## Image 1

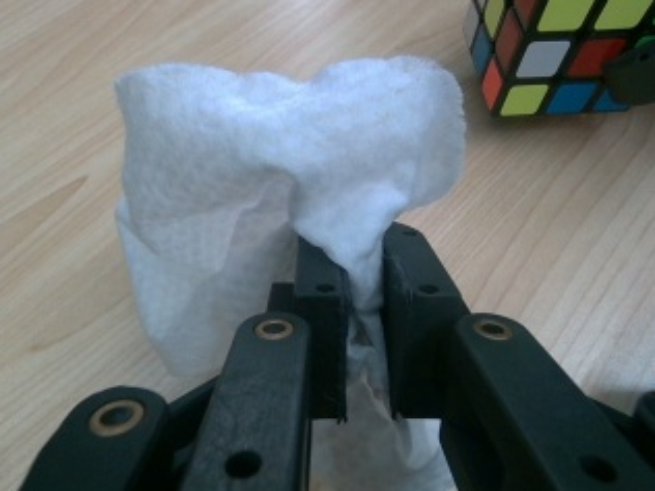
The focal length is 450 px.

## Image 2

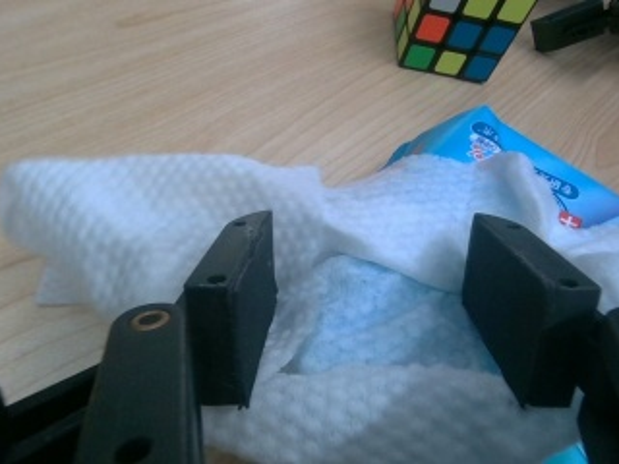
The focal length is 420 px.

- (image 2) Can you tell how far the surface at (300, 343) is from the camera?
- 0.097 m
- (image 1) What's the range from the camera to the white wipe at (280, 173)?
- 0.085 m
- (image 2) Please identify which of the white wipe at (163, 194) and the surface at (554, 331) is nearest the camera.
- The surface at (554, 331)
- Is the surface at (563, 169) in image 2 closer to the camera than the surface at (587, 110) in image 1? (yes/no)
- Yes
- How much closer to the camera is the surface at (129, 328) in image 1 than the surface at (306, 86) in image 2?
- 0.064 m
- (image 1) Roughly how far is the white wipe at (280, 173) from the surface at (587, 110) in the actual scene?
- 0.151 m
